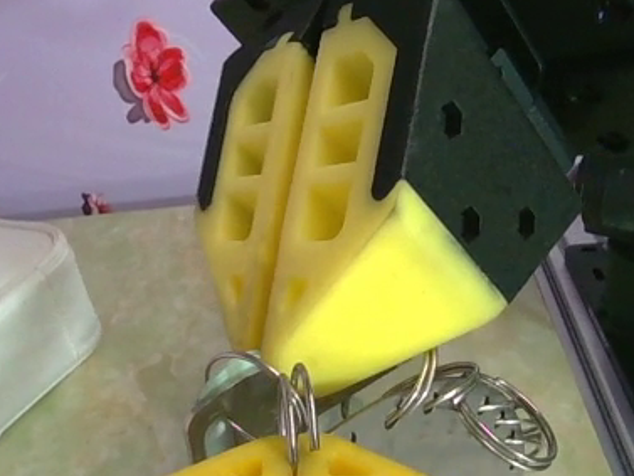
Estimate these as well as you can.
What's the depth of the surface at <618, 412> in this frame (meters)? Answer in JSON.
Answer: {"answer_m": 0.385}
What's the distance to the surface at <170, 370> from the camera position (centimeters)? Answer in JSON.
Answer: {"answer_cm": 47.5}
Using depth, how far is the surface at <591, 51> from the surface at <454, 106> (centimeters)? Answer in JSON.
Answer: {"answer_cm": 4.2}
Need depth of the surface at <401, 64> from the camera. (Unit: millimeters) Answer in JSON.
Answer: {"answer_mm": 105}
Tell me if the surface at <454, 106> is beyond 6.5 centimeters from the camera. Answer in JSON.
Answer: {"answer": true}
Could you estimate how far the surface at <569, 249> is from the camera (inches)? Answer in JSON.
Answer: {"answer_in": 20.8}
